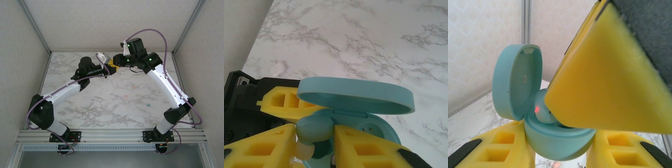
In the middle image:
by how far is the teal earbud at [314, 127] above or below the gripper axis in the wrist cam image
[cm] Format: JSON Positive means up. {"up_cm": 0.3}
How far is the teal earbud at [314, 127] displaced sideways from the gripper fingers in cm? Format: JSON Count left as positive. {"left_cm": 0.1}
